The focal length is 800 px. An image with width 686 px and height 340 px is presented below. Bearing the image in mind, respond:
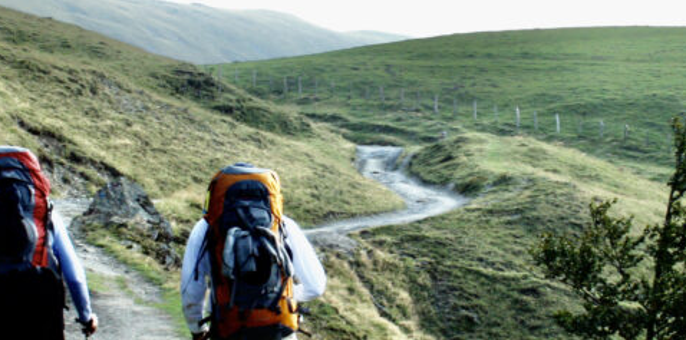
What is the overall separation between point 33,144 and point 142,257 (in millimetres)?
20957

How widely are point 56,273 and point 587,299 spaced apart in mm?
20389

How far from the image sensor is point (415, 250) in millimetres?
42300

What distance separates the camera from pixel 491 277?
1571 inches

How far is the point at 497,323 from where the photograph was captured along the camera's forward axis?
118 feet

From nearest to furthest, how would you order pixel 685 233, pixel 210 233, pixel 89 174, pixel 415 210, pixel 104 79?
pixel 210 233, pixel 685 233, pixel 89 174, pixel 415 210, pixel 104 79

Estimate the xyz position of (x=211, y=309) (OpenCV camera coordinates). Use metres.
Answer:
(-1.09, 1.17, 6.79)

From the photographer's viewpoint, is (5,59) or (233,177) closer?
(233,177)

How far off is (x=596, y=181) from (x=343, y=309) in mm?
42911

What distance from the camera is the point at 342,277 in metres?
35.0

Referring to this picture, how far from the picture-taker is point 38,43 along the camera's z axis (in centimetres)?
8325

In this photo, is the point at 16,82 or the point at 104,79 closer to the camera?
the point at 16,82

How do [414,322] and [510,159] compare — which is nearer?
[414,322]

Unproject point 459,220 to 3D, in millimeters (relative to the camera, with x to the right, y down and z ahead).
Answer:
(7303, 3125, 49528)

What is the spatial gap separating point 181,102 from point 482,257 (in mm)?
45025

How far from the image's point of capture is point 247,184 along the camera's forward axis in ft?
22.6

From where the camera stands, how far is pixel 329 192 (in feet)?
192

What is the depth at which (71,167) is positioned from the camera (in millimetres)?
44776

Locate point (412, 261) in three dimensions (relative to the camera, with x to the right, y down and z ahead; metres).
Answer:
(3.55, 4.65, 40.34)

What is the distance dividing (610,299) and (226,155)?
147 ft

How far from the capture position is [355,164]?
260 feet

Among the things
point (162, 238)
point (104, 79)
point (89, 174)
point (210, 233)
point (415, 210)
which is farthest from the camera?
point (104, 79)

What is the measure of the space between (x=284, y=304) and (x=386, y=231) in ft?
127
